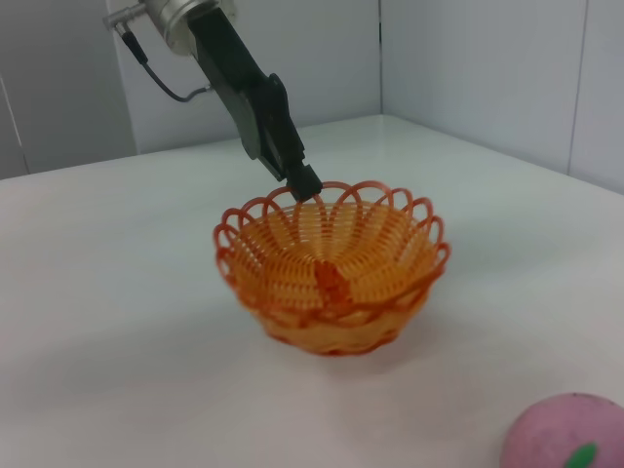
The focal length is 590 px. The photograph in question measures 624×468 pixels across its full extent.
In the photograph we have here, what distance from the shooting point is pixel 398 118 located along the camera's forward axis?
37.38 inches

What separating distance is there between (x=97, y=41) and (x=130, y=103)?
26.7 centimetres

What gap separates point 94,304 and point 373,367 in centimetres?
22.8

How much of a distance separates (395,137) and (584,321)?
0.50 metres

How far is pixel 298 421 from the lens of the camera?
31.9 centimetres

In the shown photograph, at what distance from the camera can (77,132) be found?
1.07 meters

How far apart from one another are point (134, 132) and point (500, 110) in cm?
50.6

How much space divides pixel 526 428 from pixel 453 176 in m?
0.45

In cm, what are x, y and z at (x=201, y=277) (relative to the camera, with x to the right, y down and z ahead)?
(-9.6, 3.4, 48.3)

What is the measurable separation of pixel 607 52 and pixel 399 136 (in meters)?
0.32

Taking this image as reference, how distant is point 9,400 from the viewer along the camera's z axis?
0.35 meters

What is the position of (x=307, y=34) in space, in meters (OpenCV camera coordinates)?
(-0.017, -0.305, 0.899)

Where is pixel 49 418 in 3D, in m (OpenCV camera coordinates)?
(-0.152, 0.103, 0.336)

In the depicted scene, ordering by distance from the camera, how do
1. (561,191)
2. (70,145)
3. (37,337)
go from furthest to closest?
1. (70,145)
2. (561,191)
3. (37,337)

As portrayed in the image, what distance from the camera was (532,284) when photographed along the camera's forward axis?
0.43 meters

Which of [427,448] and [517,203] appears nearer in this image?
[427,448]

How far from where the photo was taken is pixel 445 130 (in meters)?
0.84

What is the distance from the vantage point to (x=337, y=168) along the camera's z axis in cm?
73.1

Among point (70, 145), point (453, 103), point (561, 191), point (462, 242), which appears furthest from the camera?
point (70, 145)

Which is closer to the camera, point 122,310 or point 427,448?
point 427,448

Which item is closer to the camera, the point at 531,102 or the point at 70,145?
the point at 531,102

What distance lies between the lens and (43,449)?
1.028 feet

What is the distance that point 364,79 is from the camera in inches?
37.87
